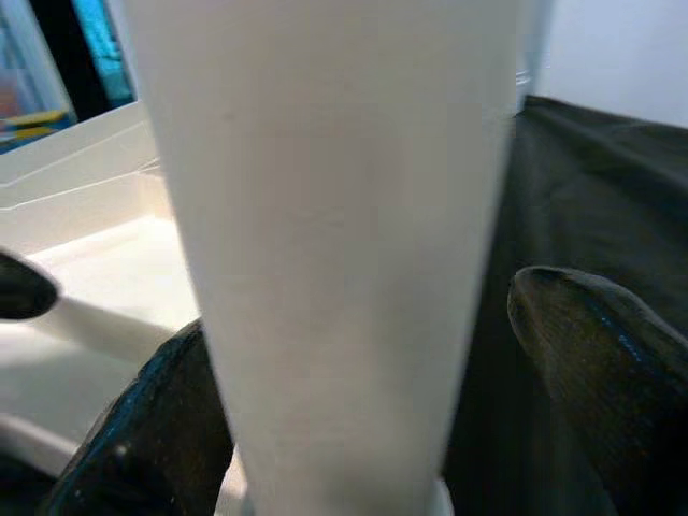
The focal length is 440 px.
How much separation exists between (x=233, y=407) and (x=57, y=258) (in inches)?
9.91

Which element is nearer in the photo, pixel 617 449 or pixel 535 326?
pixel 617 449

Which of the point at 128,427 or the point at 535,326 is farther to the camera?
the point at 535,326

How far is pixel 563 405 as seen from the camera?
0.077 meters

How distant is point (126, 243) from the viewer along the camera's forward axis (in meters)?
0.283

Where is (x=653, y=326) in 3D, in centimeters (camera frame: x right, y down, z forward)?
(4.8, 1.1, 6.7)

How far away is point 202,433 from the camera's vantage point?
6.7 cm

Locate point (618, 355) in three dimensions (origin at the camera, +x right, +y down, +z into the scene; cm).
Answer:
(4.1, 1.5, 6.5)

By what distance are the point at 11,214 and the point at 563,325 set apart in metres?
0.314

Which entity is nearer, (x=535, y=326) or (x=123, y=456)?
(x=123, y=456)

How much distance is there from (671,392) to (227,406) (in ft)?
0.209

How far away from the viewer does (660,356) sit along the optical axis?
0.061m

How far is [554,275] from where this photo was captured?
0.088 m

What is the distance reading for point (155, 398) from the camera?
0.061 m

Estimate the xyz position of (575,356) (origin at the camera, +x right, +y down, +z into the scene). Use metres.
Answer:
(0.039, 0.017, 0.073)

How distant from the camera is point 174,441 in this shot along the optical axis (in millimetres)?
62

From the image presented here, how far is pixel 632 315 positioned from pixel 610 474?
0.081ft

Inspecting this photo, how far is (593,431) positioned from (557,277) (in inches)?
1.15

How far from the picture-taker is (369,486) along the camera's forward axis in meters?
0.065

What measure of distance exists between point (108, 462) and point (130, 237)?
26.3cm

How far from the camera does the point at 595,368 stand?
6.8 cm
